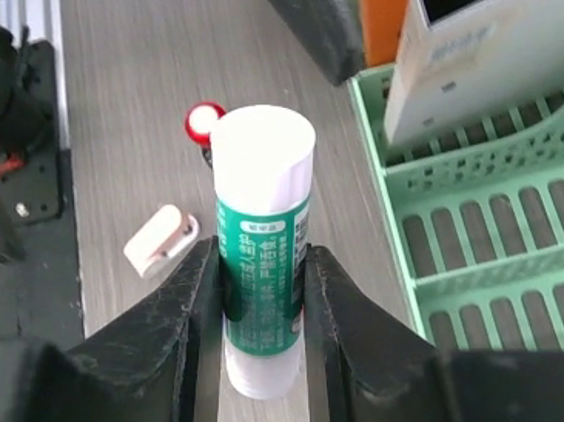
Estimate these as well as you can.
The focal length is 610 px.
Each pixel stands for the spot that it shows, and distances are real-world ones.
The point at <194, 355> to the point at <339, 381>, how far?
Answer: about 2.4 centimetres
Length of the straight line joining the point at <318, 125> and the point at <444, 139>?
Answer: about 11.0 centimetres
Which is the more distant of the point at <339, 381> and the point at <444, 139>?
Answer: the point at <444, 139>
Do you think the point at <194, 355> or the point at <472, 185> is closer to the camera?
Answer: the point at <194, 355>
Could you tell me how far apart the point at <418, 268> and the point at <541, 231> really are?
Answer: about 9.9 centimetres
